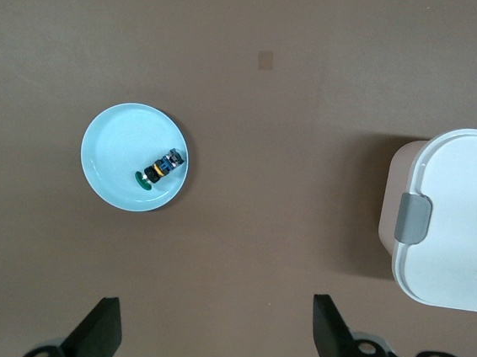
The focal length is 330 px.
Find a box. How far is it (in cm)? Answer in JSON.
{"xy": [456, 224], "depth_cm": 40.6}
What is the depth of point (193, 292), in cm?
61.0
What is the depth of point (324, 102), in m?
0.539
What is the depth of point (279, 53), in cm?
52.9
